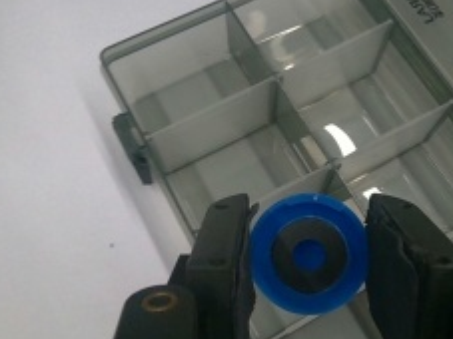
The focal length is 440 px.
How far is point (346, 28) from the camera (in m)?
0.247
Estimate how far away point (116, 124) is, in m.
0.192
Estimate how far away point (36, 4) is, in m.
0.253
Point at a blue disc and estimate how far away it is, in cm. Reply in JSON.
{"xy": [308, 206], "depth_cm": 9.3}
